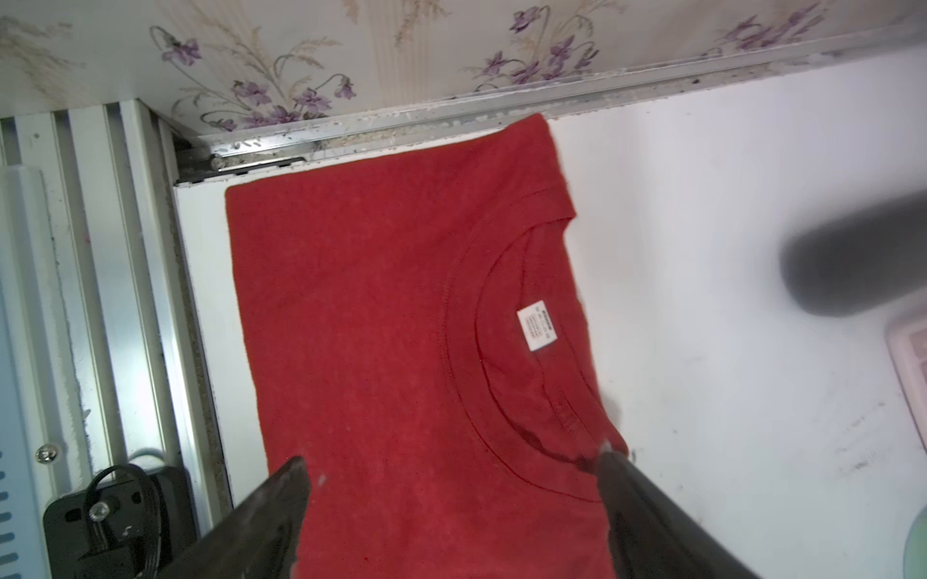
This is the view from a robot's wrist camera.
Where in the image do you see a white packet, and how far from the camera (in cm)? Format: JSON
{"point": null, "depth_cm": null}
